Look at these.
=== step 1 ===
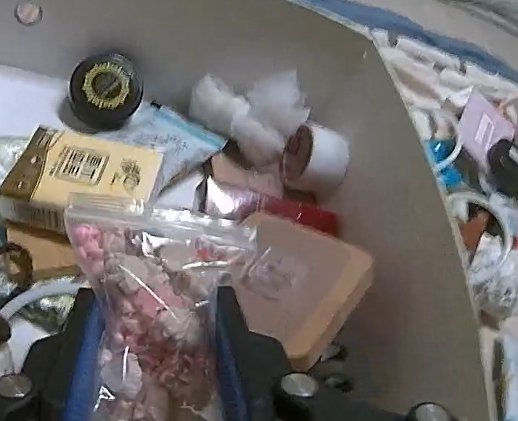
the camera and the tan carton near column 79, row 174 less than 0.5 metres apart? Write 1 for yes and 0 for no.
1
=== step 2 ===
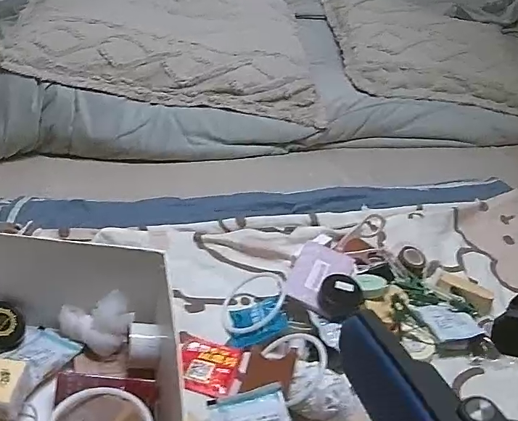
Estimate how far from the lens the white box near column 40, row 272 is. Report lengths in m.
0.394
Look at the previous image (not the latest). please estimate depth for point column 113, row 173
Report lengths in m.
0.204
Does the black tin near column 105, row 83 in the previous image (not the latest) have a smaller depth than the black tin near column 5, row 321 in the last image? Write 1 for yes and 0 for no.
1
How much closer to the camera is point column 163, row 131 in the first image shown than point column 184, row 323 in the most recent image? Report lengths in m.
0.202
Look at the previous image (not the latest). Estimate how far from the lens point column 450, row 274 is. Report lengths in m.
0.184
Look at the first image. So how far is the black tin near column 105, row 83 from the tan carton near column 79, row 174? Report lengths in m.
0.086
